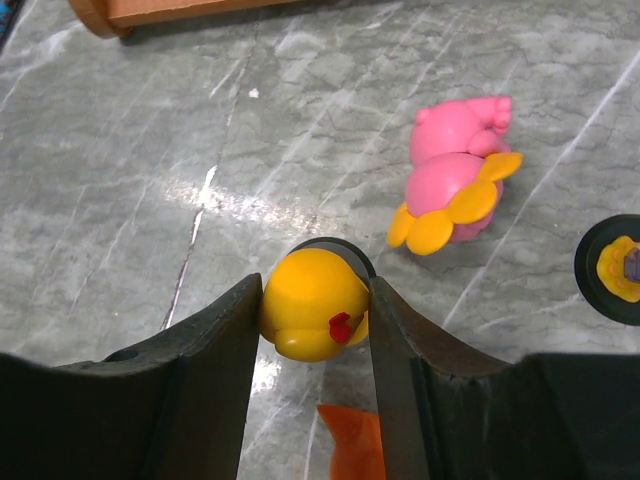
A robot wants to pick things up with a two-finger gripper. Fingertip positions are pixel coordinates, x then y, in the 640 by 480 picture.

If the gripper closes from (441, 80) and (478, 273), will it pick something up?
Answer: Yes

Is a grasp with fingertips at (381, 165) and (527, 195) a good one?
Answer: Yes

